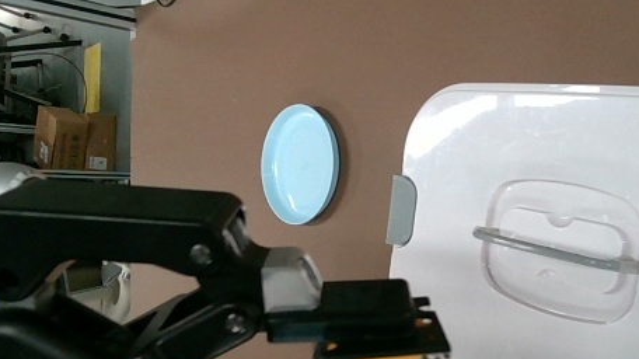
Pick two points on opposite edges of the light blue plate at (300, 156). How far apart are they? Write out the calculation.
True size ≈ 17.8 cm
Edges: (299, 104), (299, 223)
Size in pixels = 223 - 104 = 119 px
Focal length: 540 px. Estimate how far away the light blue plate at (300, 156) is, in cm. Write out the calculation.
Depth = focal length · true size / size in pixels = 540 · 17.8 / 119 = 80.8 cm
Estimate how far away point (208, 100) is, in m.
1.02
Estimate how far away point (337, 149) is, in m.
0.76
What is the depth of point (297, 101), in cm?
84.3
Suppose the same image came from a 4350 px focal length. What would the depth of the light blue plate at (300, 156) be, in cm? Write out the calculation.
Depth = focal length · true size / size in pixels = 4350 · 17.8 / 119 = 650.7 cm
